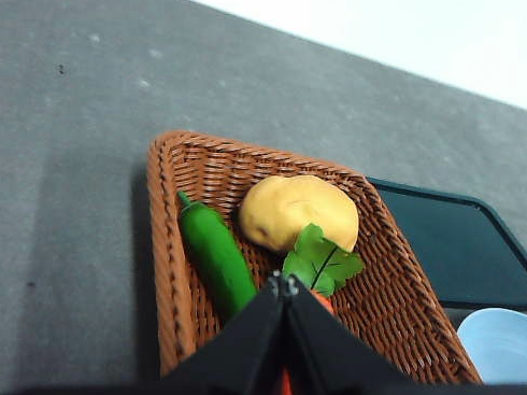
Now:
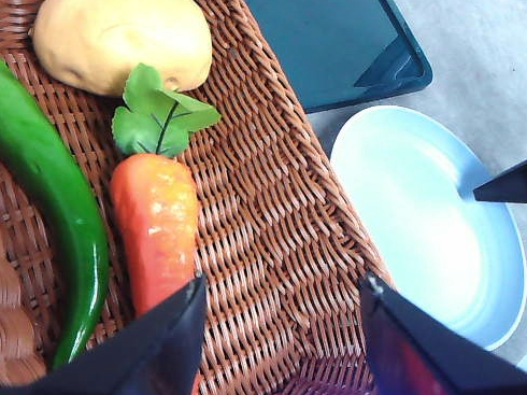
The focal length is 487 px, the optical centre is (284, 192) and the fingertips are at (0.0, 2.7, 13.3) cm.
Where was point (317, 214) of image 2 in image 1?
[441, 372]
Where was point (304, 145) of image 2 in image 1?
[430, 309]
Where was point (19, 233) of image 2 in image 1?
[203, 333]
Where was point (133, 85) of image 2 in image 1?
[303, 237]
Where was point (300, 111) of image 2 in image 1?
[427, 284]
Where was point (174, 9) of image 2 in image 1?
[337, 197]
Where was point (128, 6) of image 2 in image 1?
[307, 191]
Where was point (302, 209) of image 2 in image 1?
[427, 367]
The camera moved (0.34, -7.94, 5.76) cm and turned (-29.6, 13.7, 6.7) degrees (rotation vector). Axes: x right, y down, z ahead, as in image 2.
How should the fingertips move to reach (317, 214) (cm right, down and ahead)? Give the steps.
In image 1: (441, 372)
Lens distortion: small
Corrected for the turn = (441, 372) rotated by (29.6, -13.7, -6.7) degrees = (317, 98)
Parallax in y = 98 − 214 = -116 px
Pixels from centre = 98 − 192 = -94 px
Depth = (focal length × move down − pixels from centre × move ahead) ÷ parallax = (487 × (-7.94) − (-94) × 5.76) ÷ (-116) = (-3866.78 − (-541.44)) ÷ (-116) = -3325.34 ÷ (-116) = 28.7 cm
Right of the camera = (x − centre x) × depth ÷ focal length = (317 − 284) × 28.7 ÷ 487 = 1.9 cm
Down from the camera = (y − centre y) × depth ÷ focal length = (214 − 192) × 28.7 ÷ 487 = 1.3 cm
From the fingertips = (right, down, depth) − fingertips = (1.9, 1.3, 28.7) − (0.0, 2.7, 13.3) = (1.9, -1.4, 15.4) cm
Between the fingers? no
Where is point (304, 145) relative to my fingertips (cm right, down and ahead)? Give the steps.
In image 1: (430, 309)
Lens distortion: small
Corrected for the turn = (430, 309) rotated by (29.6, -13.7, -6.7) degrees = (306, 40)
Parallax in y = 40 − 145 = -105 px
Pixels from centre = 40 − 192 = -152 px
Depth = (focal length × move down − pixels from centre × move ahead) ÷ parallax = (487 × (-7.94) − (-152) × 5.76) ÷ (-105) = (-3866.78 − (-875.52)) ÷ (-105) = -2991.26 ÷ (-105) = 28.5 cm
Right of the camera = (x − centre x) × depth ÷ focal length = (304 − 284) × 28.5 ÷ 487 = 1.2 cm
Down from the camera = (y − centre y) × depth ÷ focal length = (145 − 192) × 28.5 ÷ 487 = -2.8 cm
From the fingertips = (right, down, depth) − fingertips = (1.2, -2.8, 28.5) − (0.0, 2.7, 13.3) = (1.2, -5.5, 15.2) cm
Between the fingers? no
